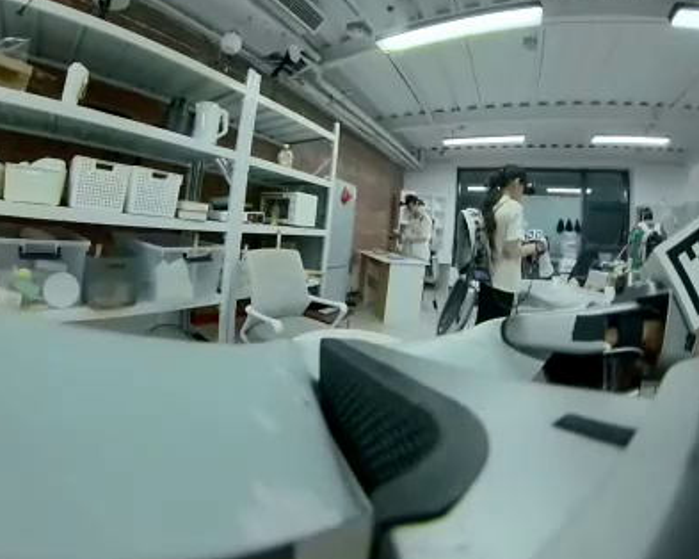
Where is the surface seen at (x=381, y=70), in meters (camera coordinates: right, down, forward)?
(0.445, -2.280, 2.435)

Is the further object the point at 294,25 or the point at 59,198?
the point at 294,25

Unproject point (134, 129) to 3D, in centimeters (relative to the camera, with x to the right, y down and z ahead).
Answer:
(-91.6, -60.7, 79.9)

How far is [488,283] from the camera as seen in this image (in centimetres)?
163.0

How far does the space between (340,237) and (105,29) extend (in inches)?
90.80

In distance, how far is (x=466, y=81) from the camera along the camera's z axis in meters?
2.532

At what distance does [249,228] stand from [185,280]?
512 mm

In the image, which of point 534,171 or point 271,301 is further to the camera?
point 534,171

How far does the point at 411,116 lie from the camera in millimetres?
3616

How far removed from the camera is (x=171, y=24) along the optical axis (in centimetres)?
110.5

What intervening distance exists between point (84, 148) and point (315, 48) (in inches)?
89.53

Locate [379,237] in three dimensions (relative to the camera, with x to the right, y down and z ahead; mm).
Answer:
(568, -758, 4976)

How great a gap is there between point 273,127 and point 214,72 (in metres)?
0.899

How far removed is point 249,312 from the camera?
1384 mm

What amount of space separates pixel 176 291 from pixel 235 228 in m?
0.482

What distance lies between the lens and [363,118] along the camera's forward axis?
2982mm

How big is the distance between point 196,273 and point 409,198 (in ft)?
9.915

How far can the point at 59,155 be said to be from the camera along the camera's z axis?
88.0cm

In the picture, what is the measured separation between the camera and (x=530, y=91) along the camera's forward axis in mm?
2536

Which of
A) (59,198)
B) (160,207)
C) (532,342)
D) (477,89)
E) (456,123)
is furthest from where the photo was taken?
(456,123)

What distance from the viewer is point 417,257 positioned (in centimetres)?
359.8

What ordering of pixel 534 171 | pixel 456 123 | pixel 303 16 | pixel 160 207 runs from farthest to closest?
pixel 534 171, pixel 456 123, pixel 303 16, pixel 160 207

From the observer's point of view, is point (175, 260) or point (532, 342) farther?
point (175, 260)
